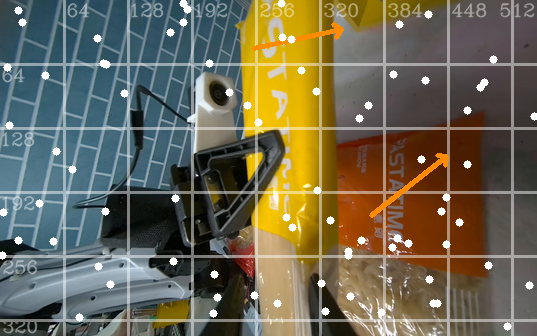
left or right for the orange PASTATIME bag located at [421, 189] Right
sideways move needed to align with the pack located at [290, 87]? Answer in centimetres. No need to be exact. 1 cm to the right
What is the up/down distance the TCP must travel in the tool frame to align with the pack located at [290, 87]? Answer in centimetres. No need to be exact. 8 cm up
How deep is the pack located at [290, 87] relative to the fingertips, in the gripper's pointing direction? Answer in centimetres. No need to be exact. ~4 cm
